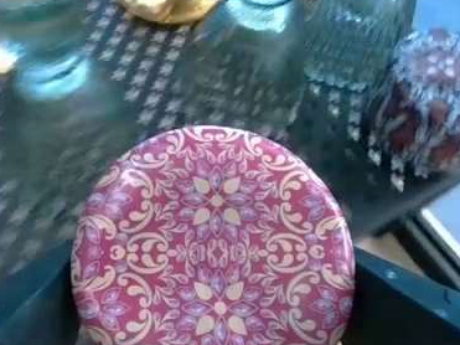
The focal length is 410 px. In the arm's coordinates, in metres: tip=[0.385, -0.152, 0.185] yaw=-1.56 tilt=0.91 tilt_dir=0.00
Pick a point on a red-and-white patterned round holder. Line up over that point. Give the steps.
Red-and-white patterned round holder: at (212, 263)
Going straight down, the gripper lands at: (211, 254)
Offset right in the picture ~ -0.002 m
Offset up in the picture ~ -0.011 m
Picture right, in the arm's axes = (cos(yaw), sin(yaw)) = (cos(-1.56), sin(-1.56)) = (0.011, -1.000)
Picture up, in the arm's axes = (-sin(yaw), cos(yaw)) = (1.000, 0.011)
Move = offset right * picture right + offset up * picture up = -0.002 * (0.011, -1.000) + (-0.011) * (1.000, 0.011) = (-0.011, 0.002) m
New position = tip + move = (0.385, -0.152) + (-0.011, 0.002) = (0.374, -0.150) m
Length of the move = sqrt((-0.011)**2 + 0.002**2) = 0.011 m
Lined up already (within 0.02 m)? 0.011 < 0.02, so yes
